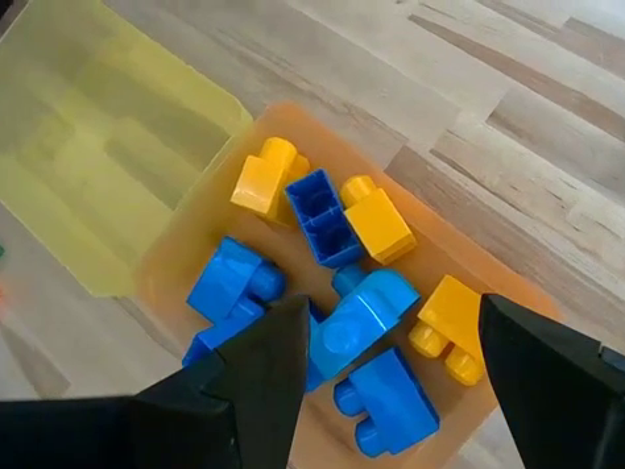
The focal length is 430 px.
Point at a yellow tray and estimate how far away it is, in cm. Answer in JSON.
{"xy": [89, 125], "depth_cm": 43.2}
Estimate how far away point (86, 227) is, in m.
0.41
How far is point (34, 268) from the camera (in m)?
0.42
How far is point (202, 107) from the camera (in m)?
0.41
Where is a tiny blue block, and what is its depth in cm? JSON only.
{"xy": [338, 249], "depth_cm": 31.5}
